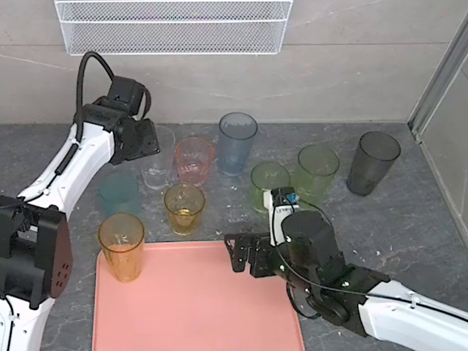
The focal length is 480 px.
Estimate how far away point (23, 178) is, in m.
1.130
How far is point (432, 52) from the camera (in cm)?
111.2
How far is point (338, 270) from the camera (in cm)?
67.4
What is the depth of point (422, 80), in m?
1.174
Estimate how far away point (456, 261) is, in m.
0.994
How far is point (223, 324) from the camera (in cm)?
89.7
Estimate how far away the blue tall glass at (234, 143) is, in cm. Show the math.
Endpoints: (228, 175), (241, 111)
Physical size ≈ 15.3 cm
Size in the image = √((241 − 228)² + (175 − 111)²) = 65 px
Distance from the camera = focal length × physical size ÷ size in the image = 480 × 15.3 ÷ 65 = 113.0 cm
